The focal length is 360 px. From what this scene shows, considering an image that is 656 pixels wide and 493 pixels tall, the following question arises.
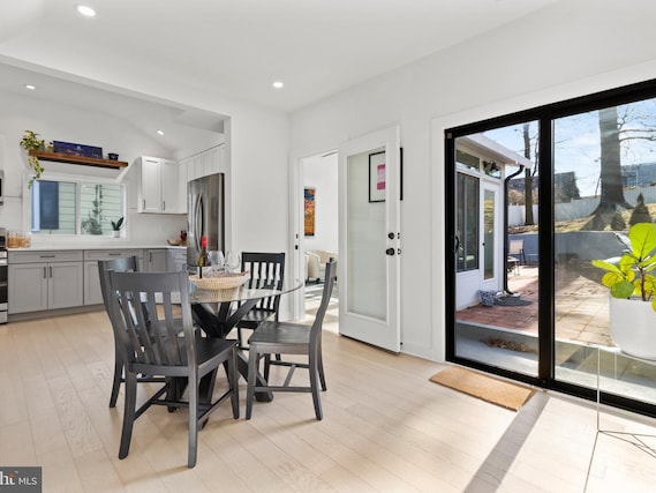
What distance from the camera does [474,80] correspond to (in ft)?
9.43

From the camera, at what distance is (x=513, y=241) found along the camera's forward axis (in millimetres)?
3124

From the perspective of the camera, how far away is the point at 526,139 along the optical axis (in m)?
2.82

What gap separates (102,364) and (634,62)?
4431 millimetres

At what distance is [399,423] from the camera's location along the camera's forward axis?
216cm

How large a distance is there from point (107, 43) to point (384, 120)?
8.17ft

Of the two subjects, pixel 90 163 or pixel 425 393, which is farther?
pixel 90 163

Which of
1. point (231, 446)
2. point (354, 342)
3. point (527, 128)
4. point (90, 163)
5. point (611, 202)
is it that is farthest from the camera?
point (90, 163)

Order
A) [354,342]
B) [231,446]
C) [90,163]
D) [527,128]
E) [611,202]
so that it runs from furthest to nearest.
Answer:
[90,163] → [354,342] → [527,128] → [611,202] → [231,446]

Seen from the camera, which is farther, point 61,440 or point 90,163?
point 90,163

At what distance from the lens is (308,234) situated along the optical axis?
825 cm

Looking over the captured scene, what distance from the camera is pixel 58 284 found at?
4869 mm

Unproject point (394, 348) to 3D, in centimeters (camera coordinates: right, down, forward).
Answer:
(63, 95, 338)

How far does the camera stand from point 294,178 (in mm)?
4613

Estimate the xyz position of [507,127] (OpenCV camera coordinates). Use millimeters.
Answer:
(1428, -943, 2866)

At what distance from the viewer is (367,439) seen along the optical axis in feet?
6.52

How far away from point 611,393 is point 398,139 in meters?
2.47

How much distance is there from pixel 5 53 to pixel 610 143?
14.6 feet

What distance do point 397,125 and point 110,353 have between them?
11.3ft

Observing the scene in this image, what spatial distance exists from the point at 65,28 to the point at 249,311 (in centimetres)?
262

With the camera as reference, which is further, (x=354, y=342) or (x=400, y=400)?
(x=354, y=342)

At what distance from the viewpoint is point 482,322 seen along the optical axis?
3763 mm

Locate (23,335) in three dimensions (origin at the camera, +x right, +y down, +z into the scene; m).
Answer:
(-3.36, 0.98, 4.03)
